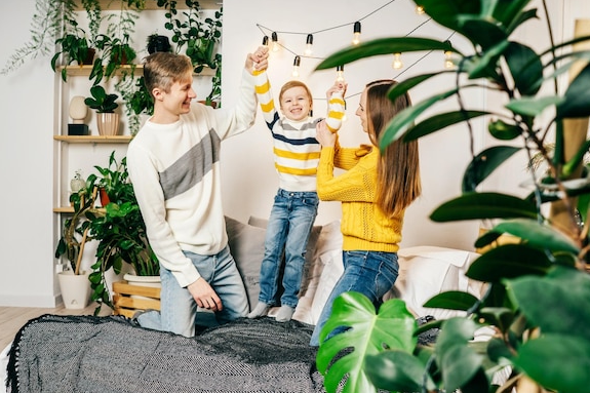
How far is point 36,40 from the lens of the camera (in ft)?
15.4

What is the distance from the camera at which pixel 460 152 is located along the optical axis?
3.77 metres

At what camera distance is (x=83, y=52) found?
4719mm

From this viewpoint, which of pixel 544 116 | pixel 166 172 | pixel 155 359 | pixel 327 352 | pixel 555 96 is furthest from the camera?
pixel 544 116

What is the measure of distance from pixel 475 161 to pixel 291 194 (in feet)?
8.02

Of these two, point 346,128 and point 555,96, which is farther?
point 346,128

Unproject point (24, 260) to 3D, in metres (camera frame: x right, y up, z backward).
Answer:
(-2.23, -0.52, -4.97)

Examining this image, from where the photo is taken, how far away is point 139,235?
4.26m

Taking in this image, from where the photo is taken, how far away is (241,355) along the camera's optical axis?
2.26 meters

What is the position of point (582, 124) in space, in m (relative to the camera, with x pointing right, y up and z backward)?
(0.28, 0.07, -0.59)

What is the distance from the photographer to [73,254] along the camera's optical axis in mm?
4801

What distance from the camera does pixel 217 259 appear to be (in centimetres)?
286

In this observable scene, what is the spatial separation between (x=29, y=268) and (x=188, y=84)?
2.98 metres

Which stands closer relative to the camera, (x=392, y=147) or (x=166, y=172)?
(x=392, y=147)

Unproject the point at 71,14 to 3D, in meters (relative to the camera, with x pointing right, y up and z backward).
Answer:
(-1.80, 1.47, -4.86)

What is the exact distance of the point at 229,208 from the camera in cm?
391

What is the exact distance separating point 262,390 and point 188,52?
125 inches

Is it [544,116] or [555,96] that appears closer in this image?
[555,96]

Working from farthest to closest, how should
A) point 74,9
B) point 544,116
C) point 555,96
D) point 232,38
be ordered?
1. point 74,9
2. point 232,38
3. point 544,116
4. point 555,96

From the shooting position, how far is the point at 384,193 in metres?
2.30

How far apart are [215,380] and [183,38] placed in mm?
3535

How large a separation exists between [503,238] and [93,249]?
3.78 m

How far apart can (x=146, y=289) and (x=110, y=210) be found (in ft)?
2.27
